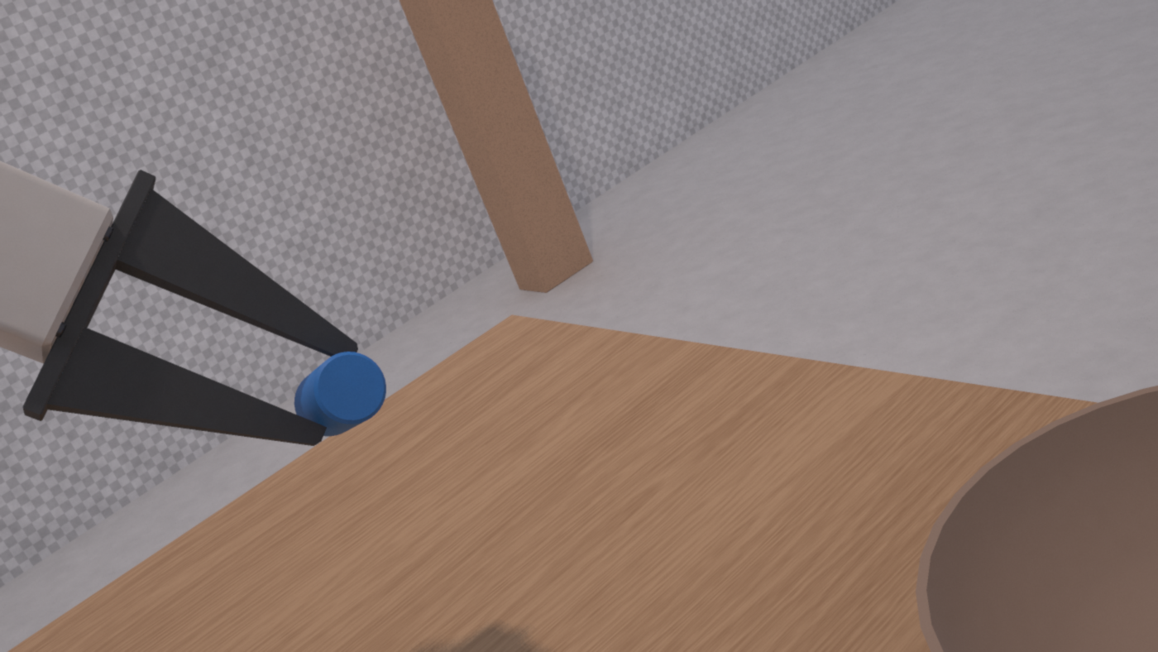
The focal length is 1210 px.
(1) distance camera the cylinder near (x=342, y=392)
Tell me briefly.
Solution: Its depth is about 39.9 cm.
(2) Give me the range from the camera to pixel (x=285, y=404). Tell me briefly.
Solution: I'd say 344.9 cm.
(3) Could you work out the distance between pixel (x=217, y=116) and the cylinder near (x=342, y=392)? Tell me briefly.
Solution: Just about 307.8 cm.
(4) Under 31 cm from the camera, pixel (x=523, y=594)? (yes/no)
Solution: No
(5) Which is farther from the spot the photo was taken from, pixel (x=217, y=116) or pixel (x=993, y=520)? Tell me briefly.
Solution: Pixel (x=217, y=116) is deeper.
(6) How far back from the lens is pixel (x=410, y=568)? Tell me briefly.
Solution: It's 53.9 cm away.
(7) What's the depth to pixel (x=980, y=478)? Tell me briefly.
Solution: The camera is 37.1 cm from pixel (x=980, y=478).
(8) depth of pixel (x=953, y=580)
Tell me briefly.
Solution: Somewhere near 34.9 cm.
